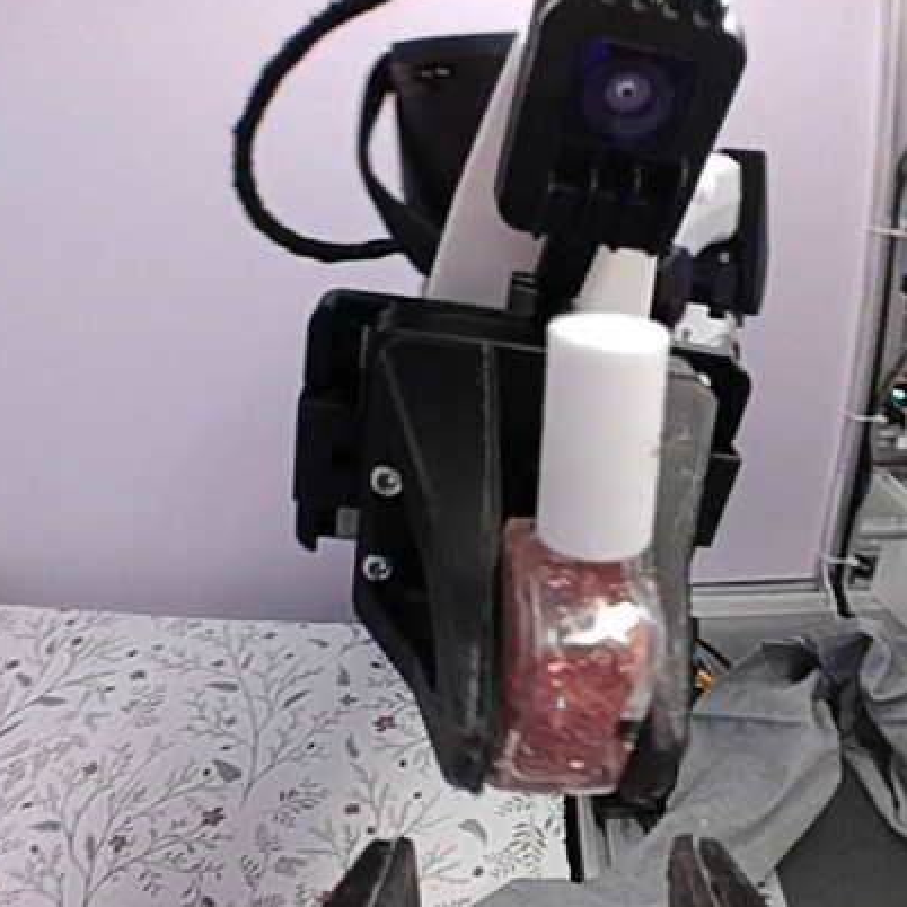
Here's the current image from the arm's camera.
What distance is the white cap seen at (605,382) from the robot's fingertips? 64 mm
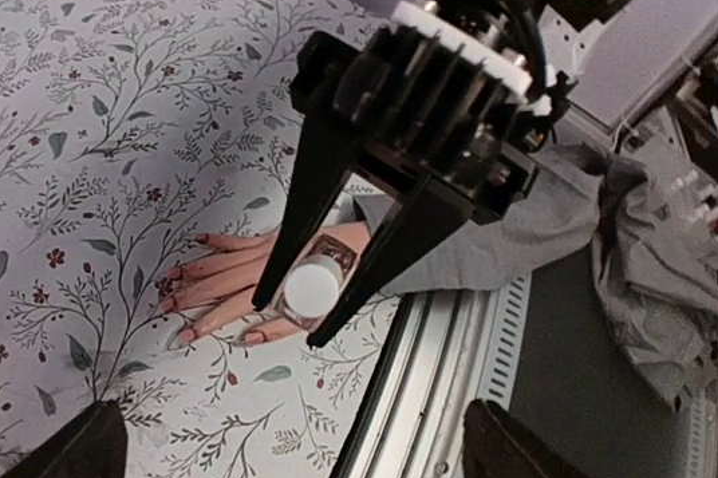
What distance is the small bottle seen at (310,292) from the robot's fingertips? 67 mm
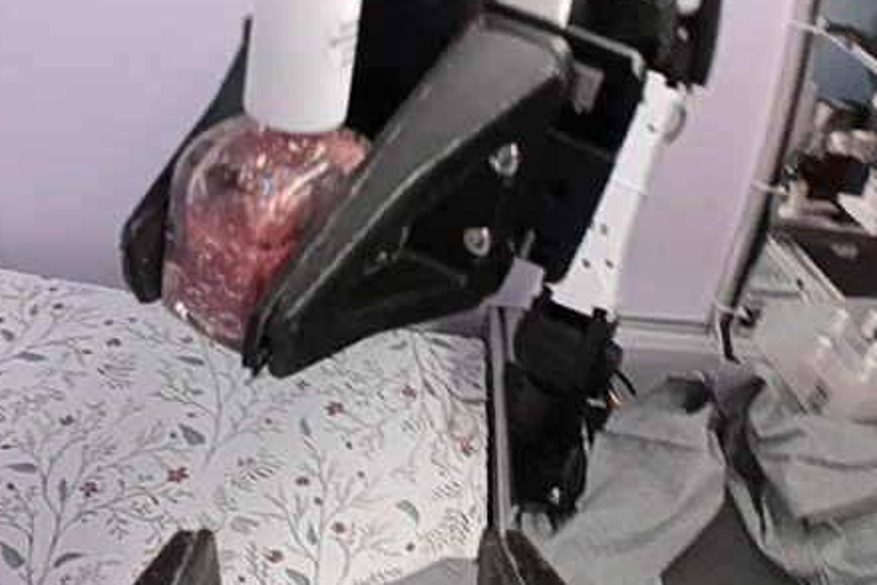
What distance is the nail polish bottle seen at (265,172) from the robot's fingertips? 60 mm
